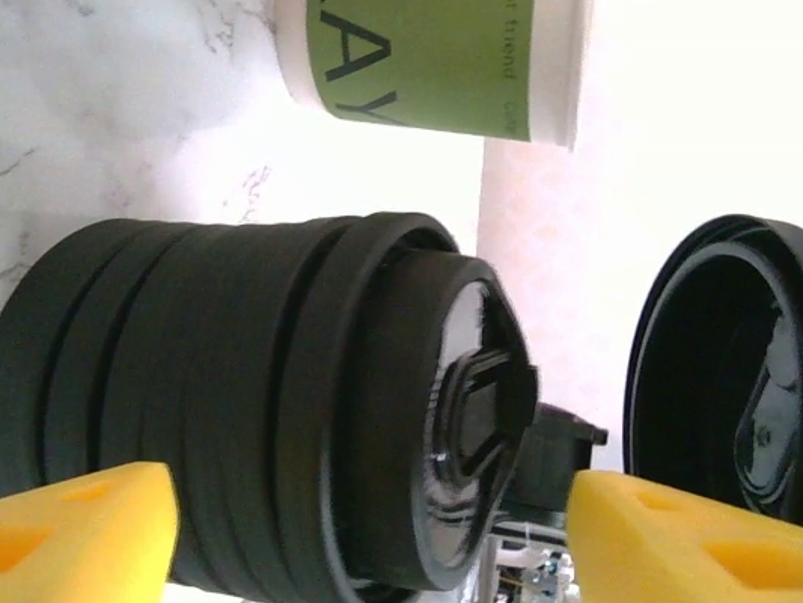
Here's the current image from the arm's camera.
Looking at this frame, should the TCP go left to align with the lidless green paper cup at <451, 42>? no
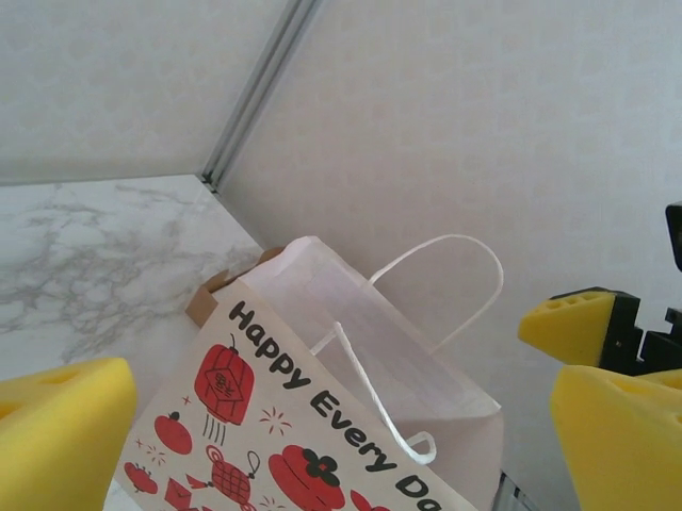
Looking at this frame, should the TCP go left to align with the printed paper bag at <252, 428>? yes
